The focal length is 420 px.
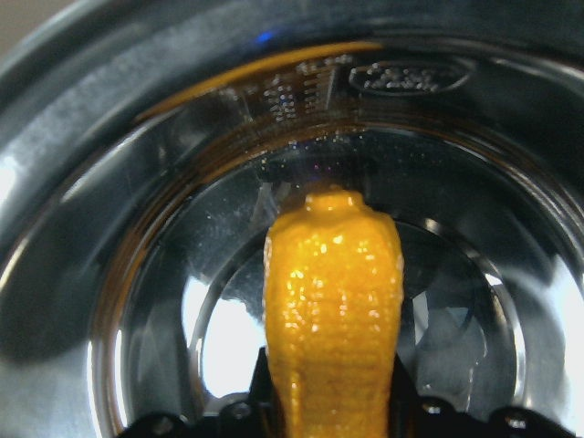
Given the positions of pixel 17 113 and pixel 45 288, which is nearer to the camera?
pixel 17 113

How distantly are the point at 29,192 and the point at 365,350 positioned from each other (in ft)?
0.320

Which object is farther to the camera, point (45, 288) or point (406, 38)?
point (45, 288)

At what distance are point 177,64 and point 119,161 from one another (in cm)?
3.4

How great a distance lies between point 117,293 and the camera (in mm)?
151

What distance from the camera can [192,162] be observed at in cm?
13.7

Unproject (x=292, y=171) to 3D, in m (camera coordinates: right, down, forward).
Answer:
(-0.002, -0.017, 0.163)

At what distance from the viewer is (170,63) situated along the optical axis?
0.089m

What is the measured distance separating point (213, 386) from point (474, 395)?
0.361 feet

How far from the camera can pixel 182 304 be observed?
169 millimetres

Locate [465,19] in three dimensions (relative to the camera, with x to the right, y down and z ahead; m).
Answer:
(0.034, -0.040, 0.085)

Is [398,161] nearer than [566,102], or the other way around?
[566,102]

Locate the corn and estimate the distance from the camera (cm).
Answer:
(334, 309), 12.3 cm

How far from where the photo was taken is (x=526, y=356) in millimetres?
174

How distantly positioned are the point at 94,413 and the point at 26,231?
80mm

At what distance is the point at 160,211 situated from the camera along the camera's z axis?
0.485 feet

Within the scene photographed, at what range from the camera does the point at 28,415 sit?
0.399 feet

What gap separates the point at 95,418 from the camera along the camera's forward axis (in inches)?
5.83
